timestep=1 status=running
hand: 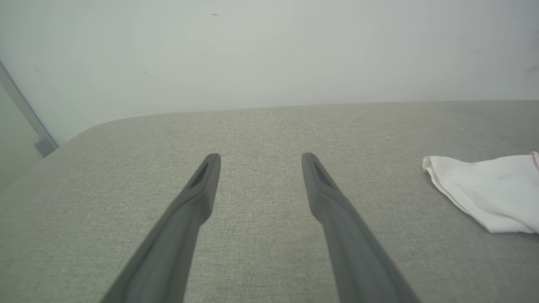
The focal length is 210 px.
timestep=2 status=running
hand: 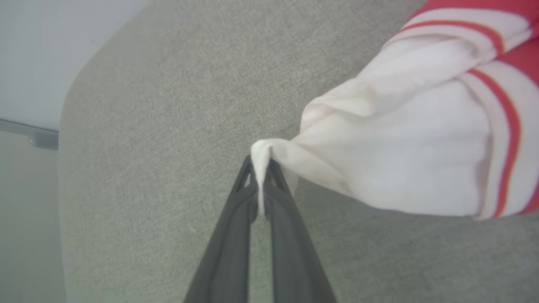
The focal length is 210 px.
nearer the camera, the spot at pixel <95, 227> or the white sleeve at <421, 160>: the white sleeve at <421, 160>
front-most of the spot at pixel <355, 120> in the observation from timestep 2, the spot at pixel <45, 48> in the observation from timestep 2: the spot at pixel <355, 120> in the observation from timestep 2
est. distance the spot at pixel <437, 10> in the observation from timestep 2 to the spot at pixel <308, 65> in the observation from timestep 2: 6.8 centimeters
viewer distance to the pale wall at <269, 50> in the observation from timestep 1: 50.5 centimeters
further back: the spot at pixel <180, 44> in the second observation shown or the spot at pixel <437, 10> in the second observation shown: the spot at pixel <180, 44> in the second observation shown
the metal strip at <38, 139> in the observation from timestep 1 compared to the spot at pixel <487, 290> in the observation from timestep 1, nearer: the spot at pixel <487, 290> in the observation from timestep 1
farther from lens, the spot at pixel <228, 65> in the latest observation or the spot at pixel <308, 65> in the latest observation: the spot at pixel <228, 65> in the latest observation
